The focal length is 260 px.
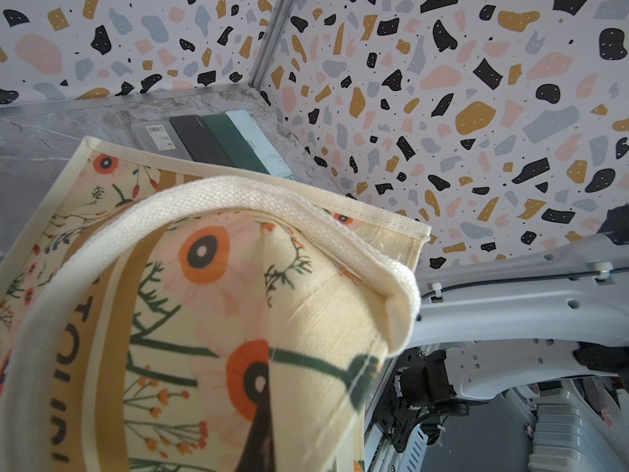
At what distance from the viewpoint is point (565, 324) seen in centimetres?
19.9

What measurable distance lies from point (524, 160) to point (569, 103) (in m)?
0.103

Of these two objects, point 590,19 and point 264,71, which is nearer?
point 590,19

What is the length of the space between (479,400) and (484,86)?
540mm

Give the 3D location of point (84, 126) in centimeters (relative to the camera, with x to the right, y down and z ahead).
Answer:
(-39.0, -17.4, 41.5)

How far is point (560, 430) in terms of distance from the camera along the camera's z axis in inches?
26.84

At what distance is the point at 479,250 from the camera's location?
71.1 centimetres

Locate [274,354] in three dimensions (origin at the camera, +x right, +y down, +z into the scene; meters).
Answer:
(-0.014, 0.037, 0.086)

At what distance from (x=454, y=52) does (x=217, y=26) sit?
503 millimetres

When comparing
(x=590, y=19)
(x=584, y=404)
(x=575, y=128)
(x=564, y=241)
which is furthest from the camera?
(x=584, y=404)

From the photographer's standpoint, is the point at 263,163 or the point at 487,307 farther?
the point at 263,163

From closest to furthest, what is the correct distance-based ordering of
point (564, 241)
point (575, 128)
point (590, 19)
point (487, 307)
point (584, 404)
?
point (487, 307), point (590, 19), point (575, 128), point (564, 241), point (584, 404)

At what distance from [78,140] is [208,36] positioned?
0.362 metres

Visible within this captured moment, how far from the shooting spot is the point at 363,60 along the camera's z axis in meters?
0.655

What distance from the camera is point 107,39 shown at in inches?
17.22

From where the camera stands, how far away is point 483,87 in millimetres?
581

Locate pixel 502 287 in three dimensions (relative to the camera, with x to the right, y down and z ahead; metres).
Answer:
(0.140, 0.037, 0.214)

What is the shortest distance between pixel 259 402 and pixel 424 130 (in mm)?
695

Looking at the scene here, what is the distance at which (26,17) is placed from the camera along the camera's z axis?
344mm

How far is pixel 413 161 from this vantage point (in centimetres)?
69.6

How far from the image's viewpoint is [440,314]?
8.51 inches

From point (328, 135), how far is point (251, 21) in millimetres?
316

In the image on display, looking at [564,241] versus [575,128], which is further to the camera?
[564,241]
